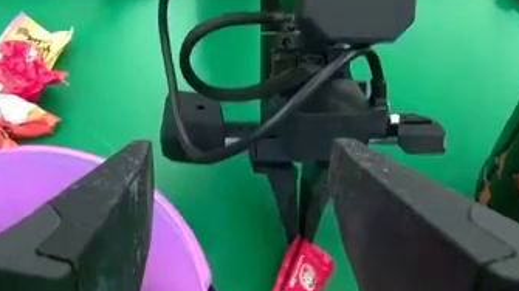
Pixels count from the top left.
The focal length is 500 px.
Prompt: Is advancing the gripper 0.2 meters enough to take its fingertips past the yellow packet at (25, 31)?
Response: no

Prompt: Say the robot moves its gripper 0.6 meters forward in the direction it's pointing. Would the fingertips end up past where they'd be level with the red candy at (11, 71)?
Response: yes

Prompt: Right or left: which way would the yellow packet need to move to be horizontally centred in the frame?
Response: right

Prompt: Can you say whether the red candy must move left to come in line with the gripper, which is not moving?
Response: no

